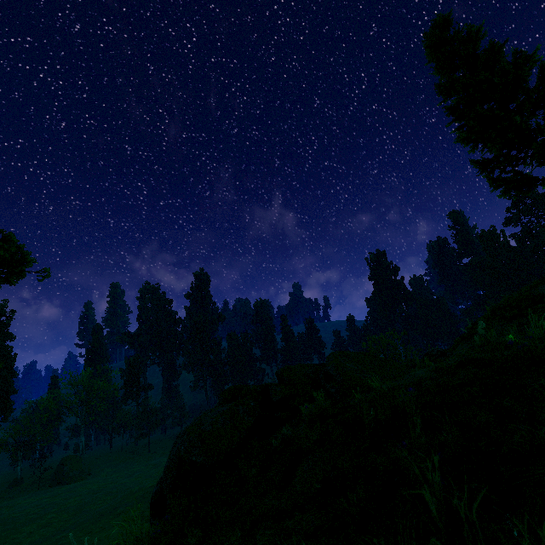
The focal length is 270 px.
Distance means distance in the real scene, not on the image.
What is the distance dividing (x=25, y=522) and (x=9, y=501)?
2464 centimetres

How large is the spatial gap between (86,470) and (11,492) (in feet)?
44.3

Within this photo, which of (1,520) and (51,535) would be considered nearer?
(51,535)

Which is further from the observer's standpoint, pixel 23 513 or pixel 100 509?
pixel 23 513

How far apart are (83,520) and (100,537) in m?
9.07

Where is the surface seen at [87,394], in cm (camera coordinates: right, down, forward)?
(-4681, 3089, 6888)

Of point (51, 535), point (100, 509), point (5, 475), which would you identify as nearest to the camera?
point (51, 535)

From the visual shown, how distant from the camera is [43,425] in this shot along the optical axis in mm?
79125

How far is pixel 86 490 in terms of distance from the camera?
165 feet

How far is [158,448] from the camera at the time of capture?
73938 millimetres

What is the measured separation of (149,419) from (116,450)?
12.2 metres

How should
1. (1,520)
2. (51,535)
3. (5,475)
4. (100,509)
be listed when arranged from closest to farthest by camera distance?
(51,535) < (100,509) < (1,520) < (5,475)

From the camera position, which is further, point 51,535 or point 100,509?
point 100,509

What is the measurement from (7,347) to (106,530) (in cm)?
6041

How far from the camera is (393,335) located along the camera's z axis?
152ft

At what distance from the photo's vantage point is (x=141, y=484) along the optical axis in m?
41.9

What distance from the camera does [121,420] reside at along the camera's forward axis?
2958 inches

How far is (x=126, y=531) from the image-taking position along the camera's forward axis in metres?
2.69

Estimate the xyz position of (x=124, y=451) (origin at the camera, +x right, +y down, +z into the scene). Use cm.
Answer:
(-3900, 4732, 7194)

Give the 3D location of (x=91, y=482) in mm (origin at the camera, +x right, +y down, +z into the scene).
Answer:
(-36752, 42632, 55344)

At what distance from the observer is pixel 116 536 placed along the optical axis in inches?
1109

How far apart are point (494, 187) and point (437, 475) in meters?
17.0

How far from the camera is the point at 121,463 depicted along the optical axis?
66.4 meters
